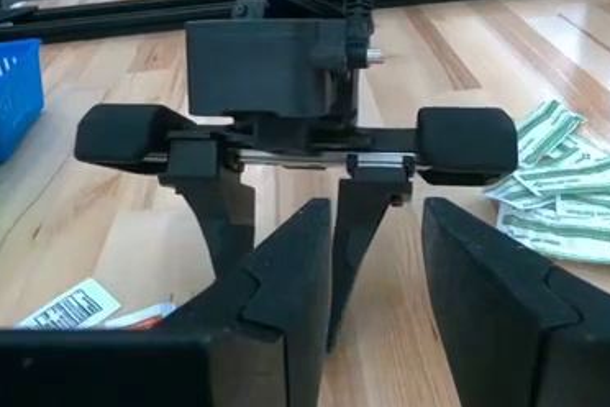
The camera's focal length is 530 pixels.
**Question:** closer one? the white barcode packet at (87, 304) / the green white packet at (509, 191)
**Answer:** Weighing the white barcode packet at (87, 304) against the green white packet at (509, 191) for camera distance, the nearer is the white barcode packet.

